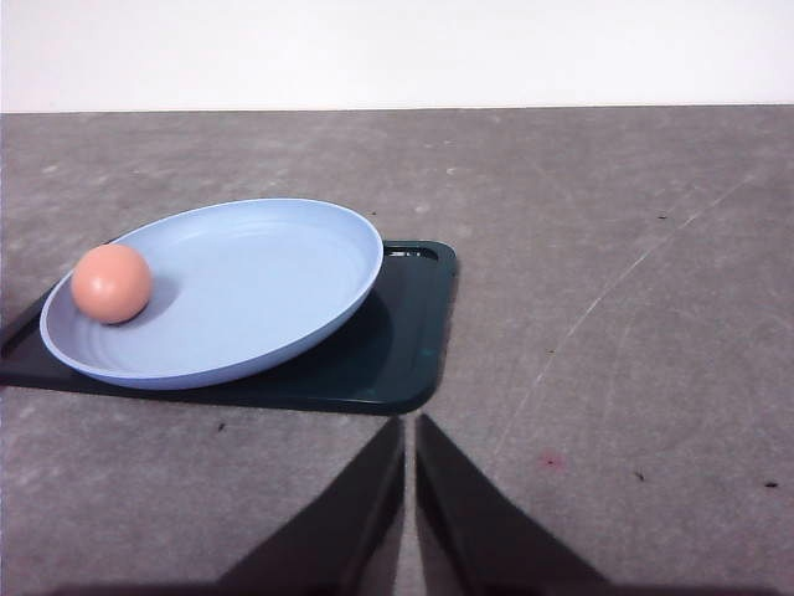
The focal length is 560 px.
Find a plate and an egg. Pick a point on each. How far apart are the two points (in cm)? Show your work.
Plate: pixel (262, 292), depth ≈ 35.8 cm
Egg: pixel (113, 283), depth ≈ 32.0 cm
Offset across the image ≈ 7.4 cm
Depth offset = 35.8 − 32.0 = 3.8 cm
Distance = √(offset across the image² + depth offset²) = √(7.4² + 3.8²) = 8.3 cm
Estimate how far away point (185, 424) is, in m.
0.281
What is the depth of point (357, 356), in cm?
30.9
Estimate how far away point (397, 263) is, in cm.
38.9
